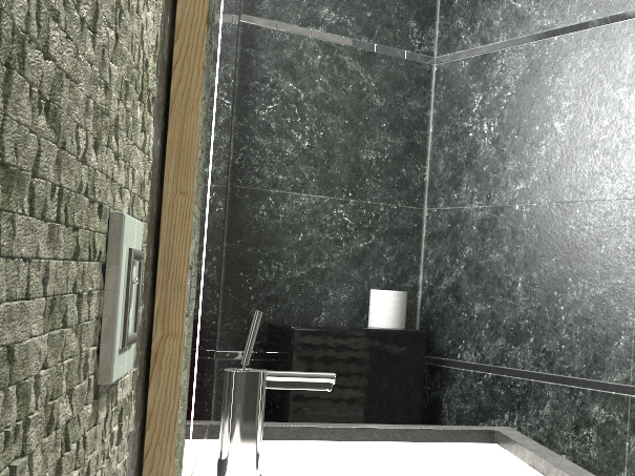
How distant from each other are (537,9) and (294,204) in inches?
41.9

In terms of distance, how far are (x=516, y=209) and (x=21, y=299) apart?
265cm

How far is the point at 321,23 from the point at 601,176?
1186 mm

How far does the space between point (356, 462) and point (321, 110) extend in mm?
1818

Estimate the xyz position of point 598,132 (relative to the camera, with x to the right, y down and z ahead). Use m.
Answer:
(0.85, -0.33, 2.73)

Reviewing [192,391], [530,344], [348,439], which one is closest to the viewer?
[192,391]

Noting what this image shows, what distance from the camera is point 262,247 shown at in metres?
3.24

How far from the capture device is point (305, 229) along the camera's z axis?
3.30 m

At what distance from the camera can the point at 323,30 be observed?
3.34 meters

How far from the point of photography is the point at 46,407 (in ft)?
1.88

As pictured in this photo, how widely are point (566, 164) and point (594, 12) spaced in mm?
484

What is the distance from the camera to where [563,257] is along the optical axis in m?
2.81

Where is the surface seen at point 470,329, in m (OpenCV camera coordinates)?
(0.53, 0.32, 3.18)

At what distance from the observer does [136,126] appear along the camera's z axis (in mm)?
847

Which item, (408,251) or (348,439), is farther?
(408,251)

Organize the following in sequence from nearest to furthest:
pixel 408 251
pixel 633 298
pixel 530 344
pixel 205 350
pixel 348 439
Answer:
pixel 205 350 < pixel 348 439 < pixel 633 298 < pixel 530 344 < pixel 408 251

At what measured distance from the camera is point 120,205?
0.78 metres

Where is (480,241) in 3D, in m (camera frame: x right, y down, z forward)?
(0.56, 0.01, 3.18)

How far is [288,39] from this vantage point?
3290 millimetres

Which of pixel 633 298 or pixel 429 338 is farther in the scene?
pixel 429 338

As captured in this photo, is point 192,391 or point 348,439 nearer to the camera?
point 192,391

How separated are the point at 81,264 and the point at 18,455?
0.50 feet

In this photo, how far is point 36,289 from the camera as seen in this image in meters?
0.51
